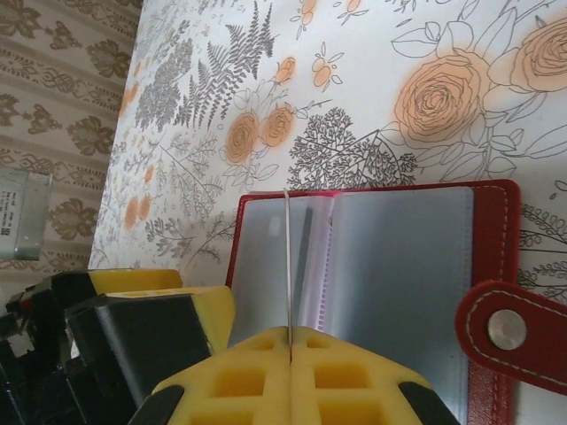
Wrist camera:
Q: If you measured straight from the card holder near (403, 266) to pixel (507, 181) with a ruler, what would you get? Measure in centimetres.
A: Just about 4.7 centimetres.
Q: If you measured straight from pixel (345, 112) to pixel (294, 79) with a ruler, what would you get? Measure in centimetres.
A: Just about 5.6 centimetres.
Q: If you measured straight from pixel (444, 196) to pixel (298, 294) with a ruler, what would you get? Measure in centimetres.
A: Just about 8.2 centimetres.
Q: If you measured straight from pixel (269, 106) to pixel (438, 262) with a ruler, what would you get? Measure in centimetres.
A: Just about 15.8 centimetres.
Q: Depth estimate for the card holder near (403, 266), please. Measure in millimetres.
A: Roughly 133 millimetres from the viewpoint.
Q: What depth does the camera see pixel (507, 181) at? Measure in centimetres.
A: About 11.7 centimetres from the camera.
